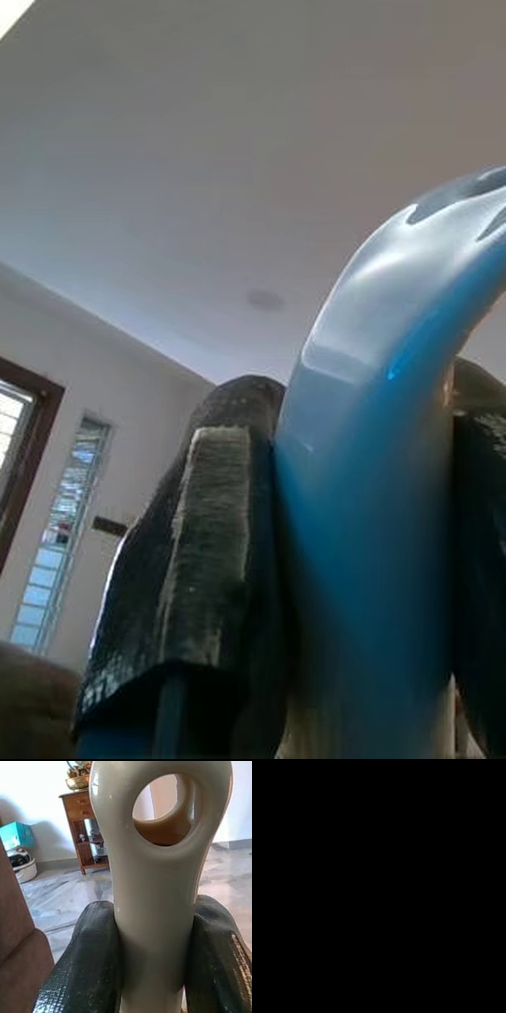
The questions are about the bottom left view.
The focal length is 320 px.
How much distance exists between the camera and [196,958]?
75mm

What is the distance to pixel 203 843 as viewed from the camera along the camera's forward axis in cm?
6.9

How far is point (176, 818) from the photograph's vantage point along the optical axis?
7.7cm

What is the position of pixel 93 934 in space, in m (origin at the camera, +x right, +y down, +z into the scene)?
(-0.008, 0.012, 0.077)

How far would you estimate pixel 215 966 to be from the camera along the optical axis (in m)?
0.066

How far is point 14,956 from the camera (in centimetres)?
83.7

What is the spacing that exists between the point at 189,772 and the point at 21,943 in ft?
2.916

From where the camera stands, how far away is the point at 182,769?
6.2 cm

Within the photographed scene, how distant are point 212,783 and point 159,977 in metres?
0.049

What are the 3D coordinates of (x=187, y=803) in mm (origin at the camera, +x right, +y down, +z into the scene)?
(14, -19, 71)

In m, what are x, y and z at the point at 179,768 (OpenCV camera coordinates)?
(0.010, -0.023, 0.062)

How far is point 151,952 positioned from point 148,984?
12mm

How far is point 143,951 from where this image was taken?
0.078 m

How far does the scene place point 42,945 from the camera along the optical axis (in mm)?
935

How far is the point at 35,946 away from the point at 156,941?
0.891 m

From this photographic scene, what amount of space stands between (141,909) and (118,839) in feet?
0.057

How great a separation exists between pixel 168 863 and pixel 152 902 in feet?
0.034

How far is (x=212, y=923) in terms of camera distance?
8.3 centimetres
